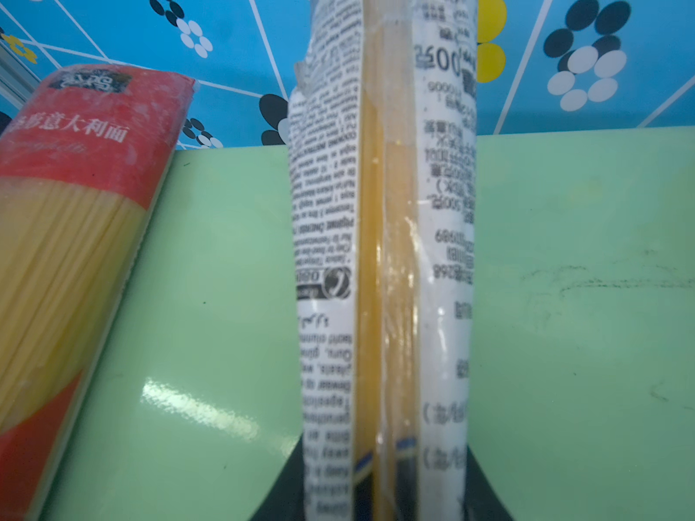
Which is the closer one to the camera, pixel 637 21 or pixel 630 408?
pixel 630 408

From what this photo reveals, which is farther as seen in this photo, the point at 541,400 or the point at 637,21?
the point at 637,21

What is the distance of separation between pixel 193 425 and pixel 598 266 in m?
0.194

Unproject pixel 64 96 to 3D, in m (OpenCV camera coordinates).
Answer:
(-0.151, -0.082, 0.166)

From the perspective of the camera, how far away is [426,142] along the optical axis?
0.221 feet

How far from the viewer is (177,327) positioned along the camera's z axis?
14.3 centimetres

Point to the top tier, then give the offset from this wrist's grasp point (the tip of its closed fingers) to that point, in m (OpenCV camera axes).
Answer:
(589, 316), offset (0.102, -0.025, 0.029)

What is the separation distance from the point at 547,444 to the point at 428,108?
0.122m

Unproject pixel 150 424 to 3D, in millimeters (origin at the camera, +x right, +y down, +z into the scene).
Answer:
(-80, 63, 126)

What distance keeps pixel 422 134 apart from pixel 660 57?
0.291m

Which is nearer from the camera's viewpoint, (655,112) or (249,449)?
(249,449)

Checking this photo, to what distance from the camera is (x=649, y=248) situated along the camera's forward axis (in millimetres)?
134

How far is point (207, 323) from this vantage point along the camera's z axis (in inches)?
5.62

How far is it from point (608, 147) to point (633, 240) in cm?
6.1

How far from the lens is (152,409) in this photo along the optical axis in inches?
5.06

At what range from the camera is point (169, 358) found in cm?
13.7

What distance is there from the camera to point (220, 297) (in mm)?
148

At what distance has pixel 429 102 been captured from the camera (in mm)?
69
